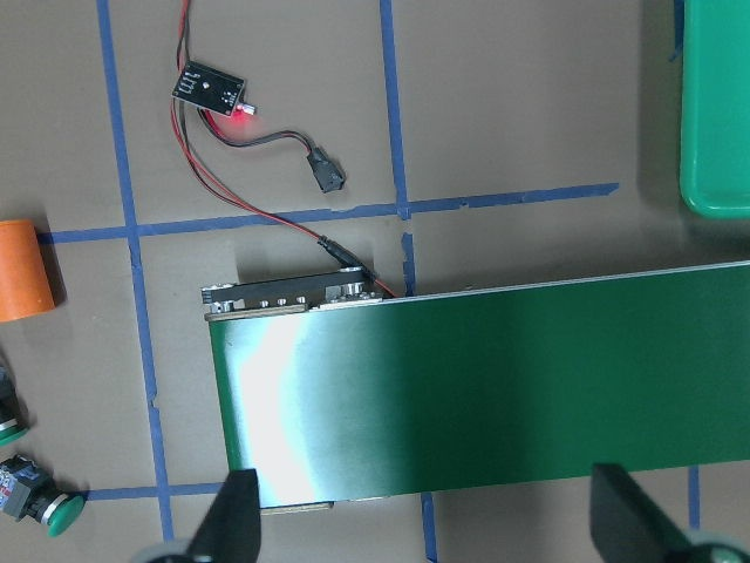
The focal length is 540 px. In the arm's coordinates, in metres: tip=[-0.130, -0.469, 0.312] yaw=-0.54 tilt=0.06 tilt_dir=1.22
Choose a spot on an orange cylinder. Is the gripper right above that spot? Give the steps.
Orange cylinder: at (25, 286)
Spot straight below the gripper: (401, 343)
Error right in the image ≈ -0.309 m
Error up in the image ≈ 0.048 m
Image right, in the arm's axes = (cos(yaw), sin(yaw)) = (cos(-0.54), sin(-0.54)) = (0.858, -0.514)
Image up, in the arm's axes = (-sin(yaw), cos(yaw)) = (0.514, 0.858)
Move = error right * image right + error up * image up = -0.309 * (0.858, -0.514) + 0.048 * (0.514, 0.858) = (-0.240, 0.200) m
New position = tip + move = (-0.130, -0.469) + (-0.240, 0.200) = (-0.370, -0.269) m
Length of the move = sqrt((-0.240)^2 + 0.200^2) = 0.312 m
Lined up (within 0.02 m)? 0.312 >= 0.02, so no
